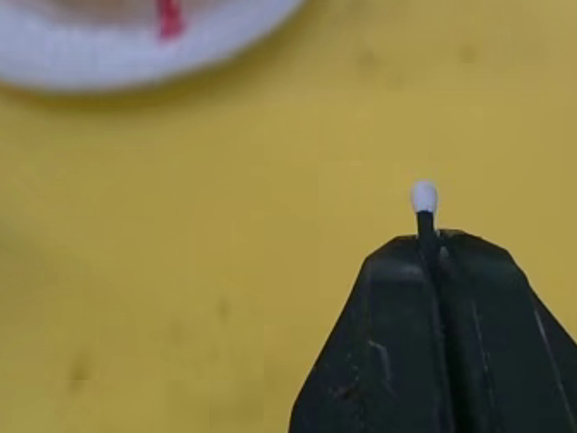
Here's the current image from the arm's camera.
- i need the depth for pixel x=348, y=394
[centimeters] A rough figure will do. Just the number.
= 7
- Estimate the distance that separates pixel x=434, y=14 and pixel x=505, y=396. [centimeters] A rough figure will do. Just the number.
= 16
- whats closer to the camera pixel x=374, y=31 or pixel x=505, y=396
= pixel x=505, y=396
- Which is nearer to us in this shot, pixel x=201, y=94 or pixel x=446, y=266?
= pixel x=446, y=266
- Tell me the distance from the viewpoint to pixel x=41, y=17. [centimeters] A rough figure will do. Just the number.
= 18
